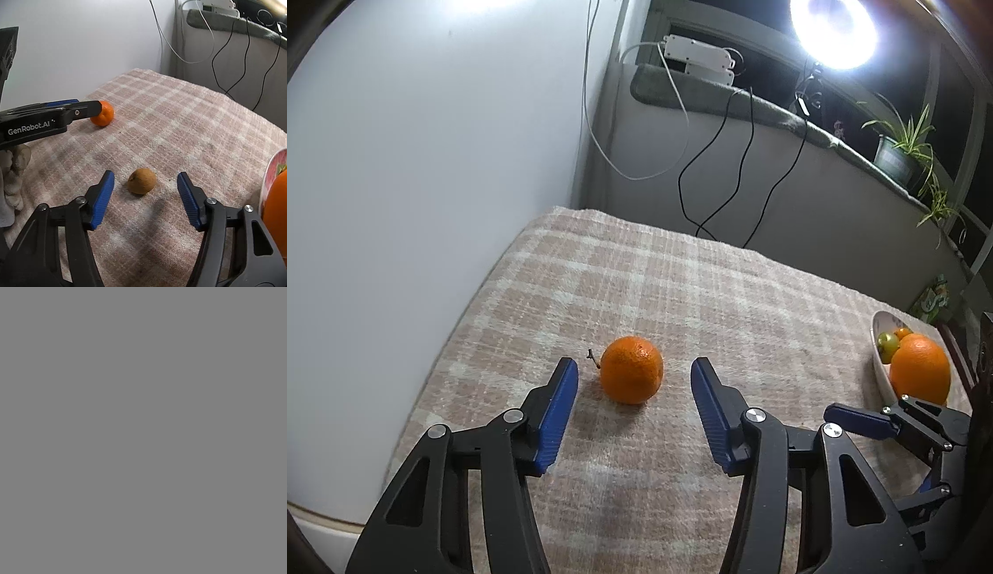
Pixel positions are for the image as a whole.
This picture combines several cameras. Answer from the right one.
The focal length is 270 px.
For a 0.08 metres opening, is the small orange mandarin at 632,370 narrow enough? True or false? True.
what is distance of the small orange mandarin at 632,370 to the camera Around 13.2 centimetres.
